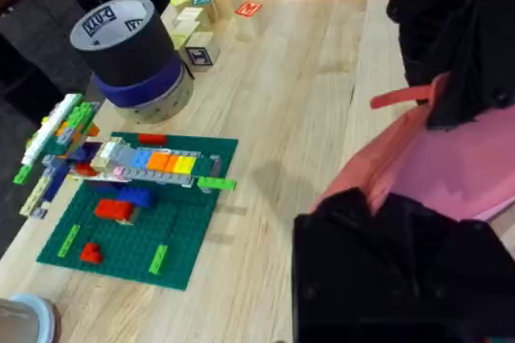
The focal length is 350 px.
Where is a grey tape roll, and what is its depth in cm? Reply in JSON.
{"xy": [110, 27], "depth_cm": 40.1}
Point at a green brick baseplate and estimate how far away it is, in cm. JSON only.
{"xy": [170, 224], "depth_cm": 32.6}
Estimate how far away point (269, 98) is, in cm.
40.1
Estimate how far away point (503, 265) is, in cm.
11.5
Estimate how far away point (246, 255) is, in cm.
30.0
